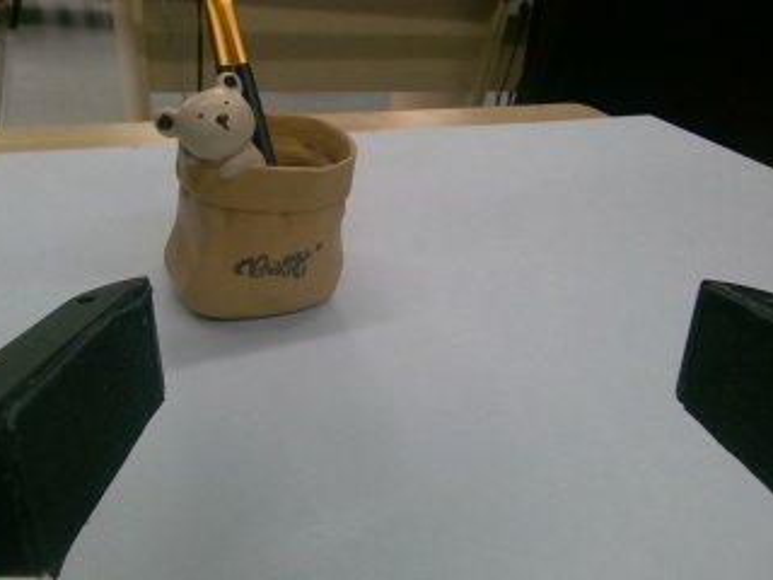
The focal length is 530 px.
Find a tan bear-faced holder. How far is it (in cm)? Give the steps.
Pixel: (257, 245)
Opposite edges: (180, 207), (338, 227)
Span in pixels = √((338 − 180)² + (227 − 207)²) = 159 px
True span ≈ 6.8 cm
Depth = focal length × true span ÷ span in pixels = 530 × 6.8 ÷ 159 = 22.7 cm
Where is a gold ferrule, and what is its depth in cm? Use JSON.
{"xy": [228, 42], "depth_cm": 24.0}
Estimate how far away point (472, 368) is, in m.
0.244
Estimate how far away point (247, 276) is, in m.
0.227
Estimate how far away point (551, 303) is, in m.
0.295
